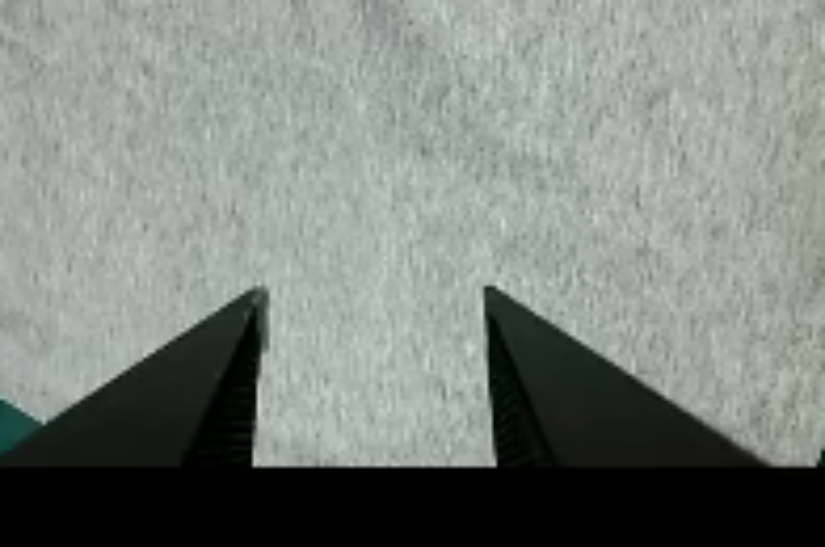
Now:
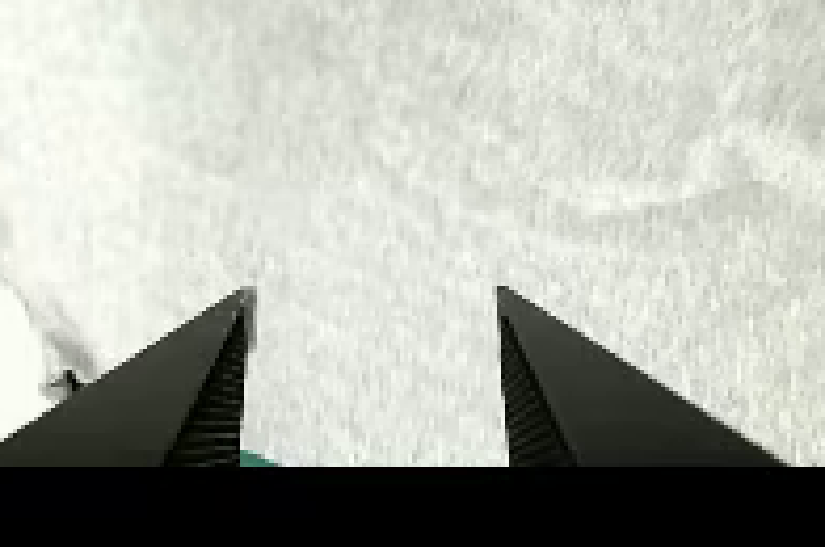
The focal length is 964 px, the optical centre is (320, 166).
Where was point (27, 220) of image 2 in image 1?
out of view
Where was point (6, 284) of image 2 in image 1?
out of view
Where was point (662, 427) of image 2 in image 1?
on the gripper
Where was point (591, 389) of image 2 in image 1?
on the gripper
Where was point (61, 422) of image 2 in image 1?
on the gripper
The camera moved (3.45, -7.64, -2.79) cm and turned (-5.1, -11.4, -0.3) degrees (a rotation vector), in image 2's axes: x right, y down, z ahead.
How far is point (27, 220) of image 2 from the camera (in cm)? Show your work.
In image 1: out of view, so can't triangulate
Depth by eye ≈ 48.8 cm
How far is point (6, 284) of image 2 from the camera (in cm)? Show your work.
In image 1: out of view, so can't triangulate
Depth by eye ≈ 51.2 cm
